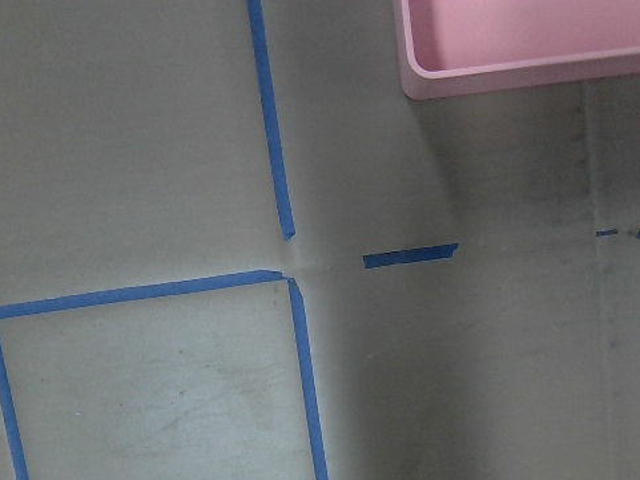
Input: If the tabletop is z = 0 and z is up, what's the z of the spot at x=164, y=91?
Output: Its height is 0 cm.
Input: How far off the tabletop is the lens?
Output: It's 48 cm up.
